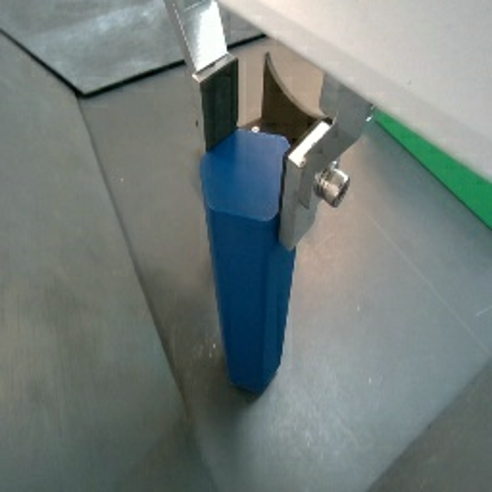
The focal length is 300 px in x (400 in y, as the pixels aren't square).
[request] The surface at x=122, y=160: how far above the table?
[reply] 0 cm
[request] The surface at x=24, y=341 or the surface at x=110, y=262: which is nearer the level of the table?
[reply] The surface at x=110, y=262
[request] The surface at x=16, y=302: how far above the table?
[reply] 8 cm
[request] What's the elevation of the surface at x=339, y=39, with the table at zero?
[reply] 22 cm
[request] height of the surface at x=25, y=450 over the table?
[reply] 9 cm
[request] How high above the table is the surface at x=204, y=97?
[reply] 18 cm
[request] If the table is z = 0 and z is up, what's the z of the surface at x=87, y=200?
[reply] 3 cm
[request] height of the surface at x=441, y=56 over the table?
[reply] 22 cm
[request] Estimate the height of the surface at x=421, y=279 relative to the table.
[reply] 0 cm
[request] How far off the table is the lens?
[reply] 25 cm
